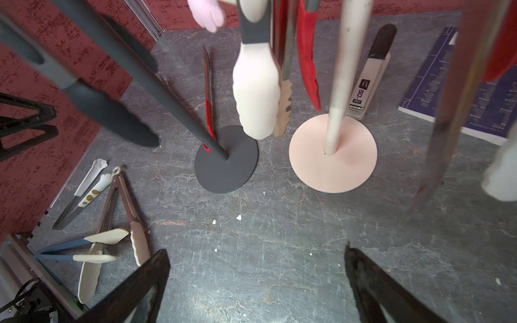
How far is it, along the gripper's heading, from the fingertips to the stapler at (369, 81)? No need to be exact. About 0.26 meters
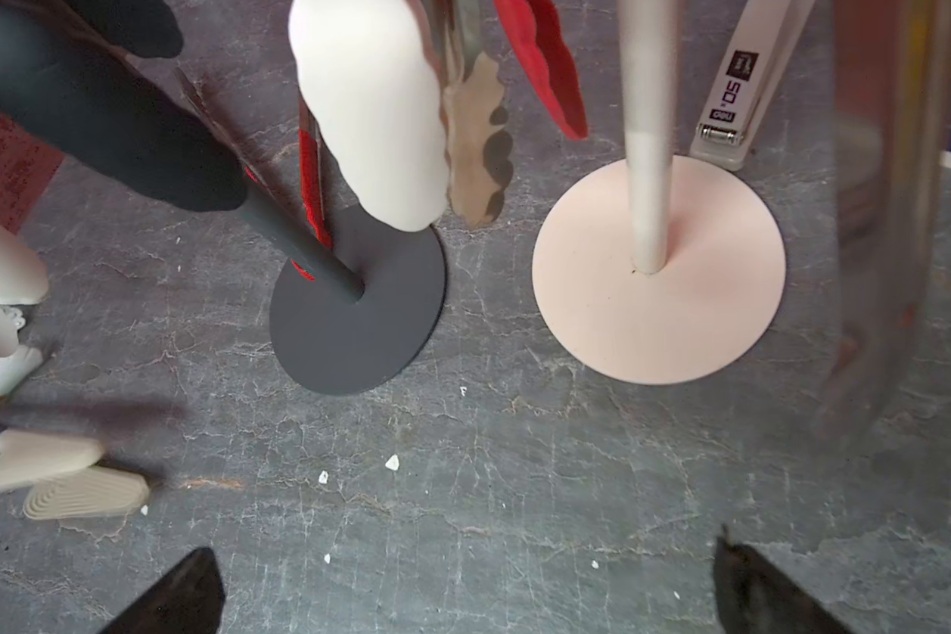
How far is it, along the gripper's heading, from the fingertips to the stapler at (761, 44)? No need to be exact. About 0.26 meters
